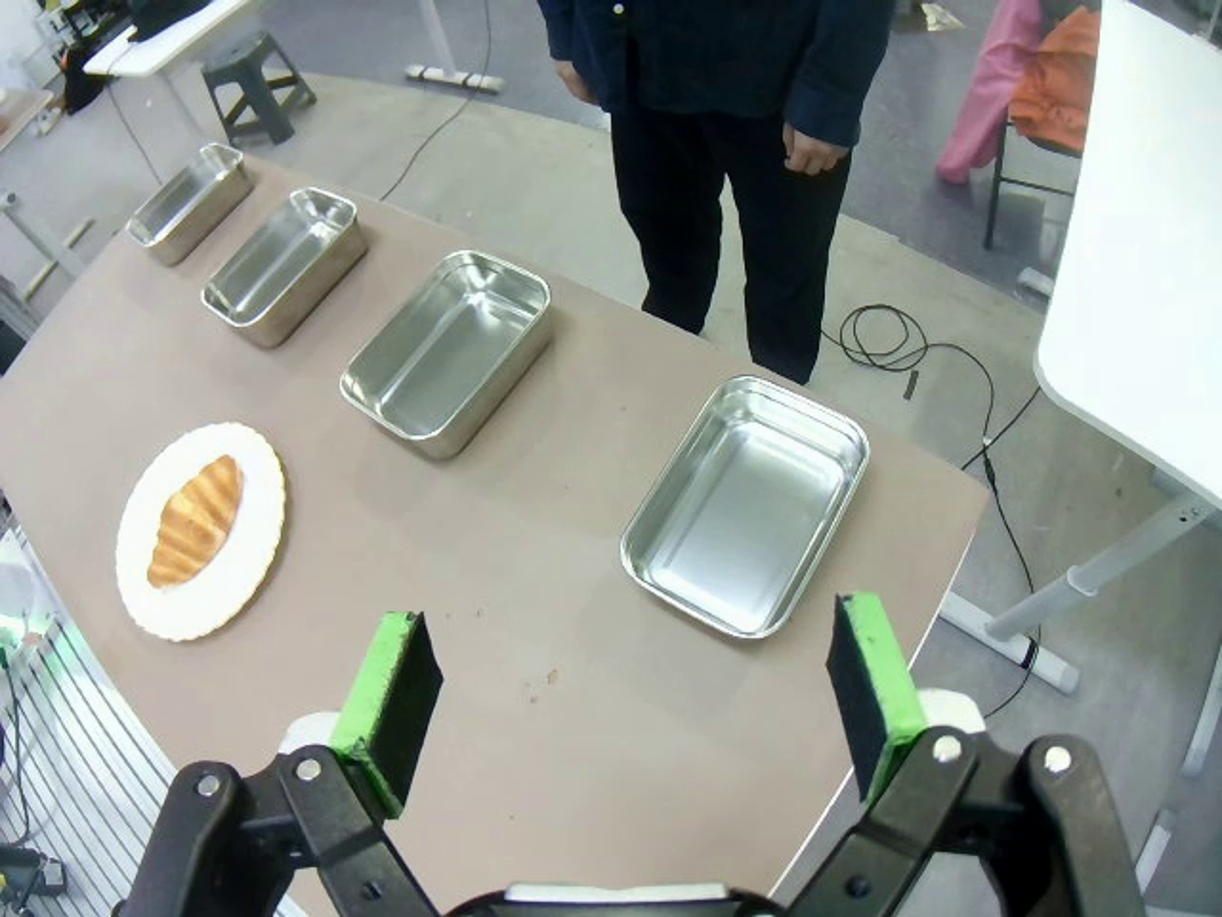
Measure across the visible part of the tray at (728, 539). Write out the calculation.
True size ≈ 13.4 cm
Opposite edges: (668, 464), (826, 546)
Size in the image = √((826 - 668)² + (546 - 464)²) = 178 px
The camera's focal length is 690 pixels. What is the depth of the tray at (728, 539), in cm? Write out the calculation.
Distance from the camera = focal length × true size / size in the image = 690 × 13.4 / 178 = 51.9 cm
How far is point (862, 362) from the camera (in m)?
1.58
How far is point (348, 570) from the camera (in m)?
0.56
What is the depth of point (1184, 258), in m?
0.59
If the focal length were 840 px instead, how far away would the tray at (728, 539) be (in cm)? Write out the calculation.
Distance from the camera = focal length × true size / size in the image = 840 × 13.4 / 178 = 63.2 cm
